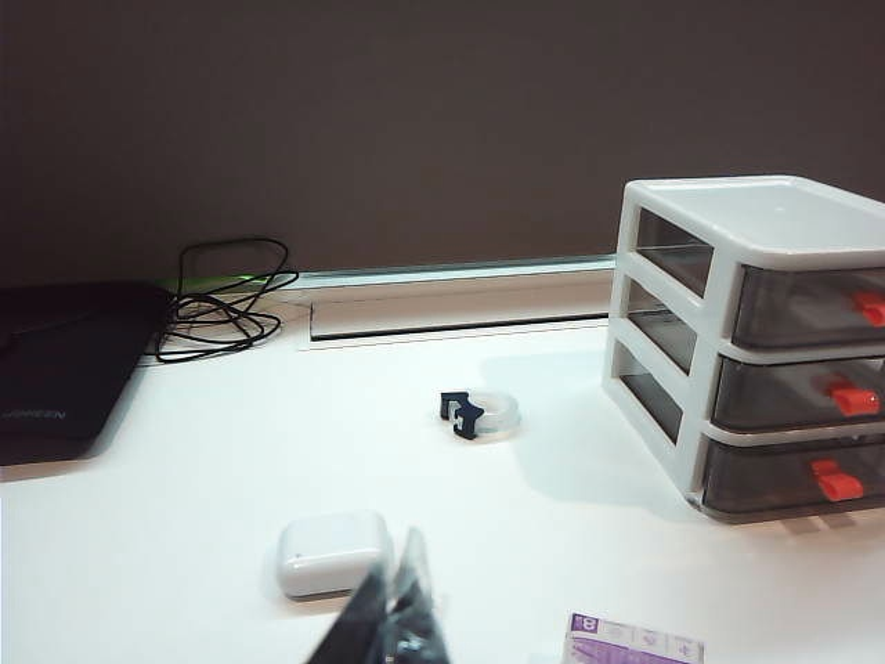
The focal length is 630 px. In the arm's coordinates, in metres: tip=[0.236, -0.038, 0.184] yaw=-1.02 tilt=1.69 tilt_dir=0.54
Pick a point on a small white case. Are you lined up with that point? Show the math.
Small white case: pixel (331, 551)
Where the gripper would land if lowered straight down: below the picture
Error right in the picture: about -0.053 m
Error up in the picture: about 0.166 m
Picture right, in the arm's axes = (cos(yaw), sin(yaw)) = (cos(-1.02), sin(-1.02)) = (0.523, -0.852)
Picture up, in the arm's axes = (-sin(yaw), cos(yaw)) = (0.852, 0.523)
Move = error right * picture right + error up * picture up = -0.053 * (0.523, -0.852) + 0.166 * (0.852, 0.523) = (0.114, 0.132) m
Goal = tip + move = (0.236, -0.038) + (0.114, 0.132) = (0.350, 0.094) m
Length of the move = sqrt(0.114^2 + 0.132^2) = 0.174 m
Lined up (within 0.02 m)? 0.174 >= 0.02, so no
